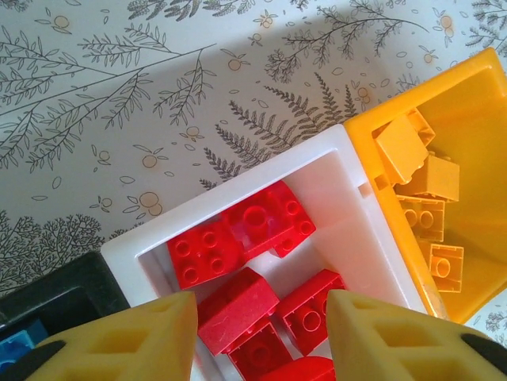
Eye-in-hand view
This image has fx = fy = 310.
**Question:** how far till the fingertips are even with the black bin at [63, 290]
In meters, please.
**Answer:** 0.015

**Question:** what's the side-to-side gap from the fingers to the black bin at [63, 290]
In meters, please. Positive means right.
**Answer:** -0.072

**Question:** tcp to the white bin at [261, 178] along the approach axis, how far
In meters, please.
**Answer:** 0.055

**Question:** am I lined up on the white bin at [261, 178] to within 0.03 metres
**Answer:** yes

